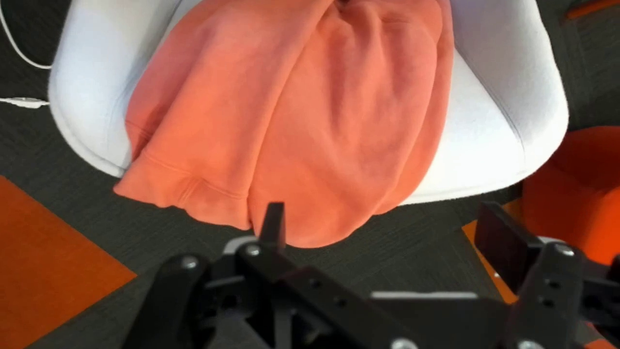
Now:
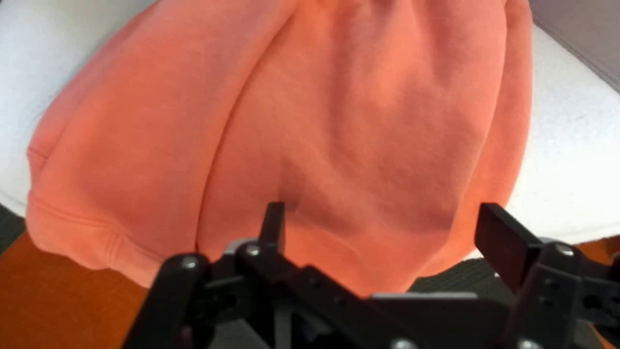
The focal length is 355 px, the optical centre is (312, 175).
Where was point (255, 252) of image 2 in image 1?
on the gripper
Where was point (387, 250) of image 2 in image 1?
[362, 192]
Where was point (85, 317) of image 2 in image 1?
[33, 285]
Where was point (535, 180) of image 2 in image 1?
[446, 157]
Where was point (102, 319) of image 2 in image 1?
[52, 287]
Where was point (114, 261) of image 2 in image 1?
[187, 200]
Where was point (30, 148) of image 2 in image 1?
[126, 120]
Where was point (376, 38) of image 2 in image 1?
[359, 65]
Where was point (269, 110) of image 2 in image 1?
[297, 108]
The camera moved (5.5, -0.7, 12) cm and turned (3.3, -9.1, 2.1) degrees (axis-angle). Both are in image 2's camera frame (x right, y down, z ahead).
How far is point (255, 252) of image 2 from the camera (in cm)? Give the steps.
In image 1: it moves with the camera, so can't triangulate
Depth by eye ≈ 11.4 cm
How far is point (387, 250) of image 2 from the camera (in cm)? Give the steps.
In image 1: (362, 192)
Lens distortion: small
Without the rotation = (362, 192) rotated by (-3.3, 9.1, -2.1) degrees = (423, 211)
Disparity in y = 211 - 250 = -39 px
Pixels from centre = 211 - 175 = 36 px
Depth = (focal length * move down - pixels from centre * move ahead) / disparity = (355 * (-0.7) - 36 * 12) / (-39) = (-248.5 - 432) / (-39) = -680.5 / (-39) = 17.4 cm
